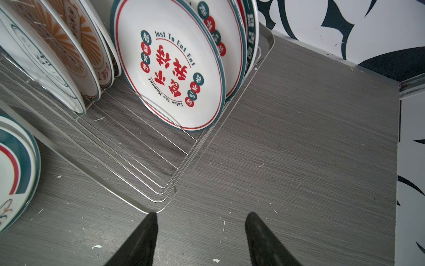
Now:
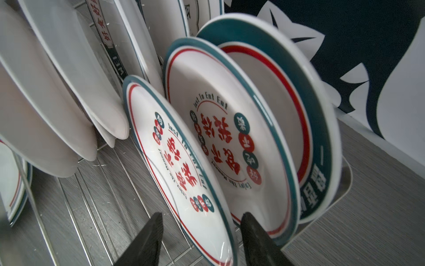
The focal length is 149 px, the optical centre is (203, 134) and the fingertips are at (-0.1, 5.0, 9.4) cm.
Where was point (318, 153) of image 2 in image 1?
[246, 3]
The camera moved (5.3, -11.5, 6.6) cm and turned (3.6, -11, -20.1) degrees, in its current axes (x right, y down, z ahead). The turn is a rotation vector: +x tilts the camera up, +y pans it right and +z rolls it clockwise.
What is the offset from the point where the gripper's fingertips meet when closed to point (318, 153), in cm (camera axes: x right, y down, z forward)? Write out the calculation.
Match in image 1: (246, 3)
Lens distortion: small, but non-square pixels can throw off triangulation
Depth ≈ 8.5 cm
Right of the camera = (x − centre x) × depth ÷ focal length = (318 − 203) × 8.5 ÷ 149 = 6.6 cm
Down from the camera = (y − centre y) × depth ÷ focal length = (153 − 134) × 8.5 ÷ 149 = 1.1 cm
Offset = (right, down, depth) − fingertips = (6.6, 1.1, 8.5) − (-0.1, 5.0, 9.4) = (6.7, -3.9, -0.9) cm
If I closed now, would that point be between the fingertips? no
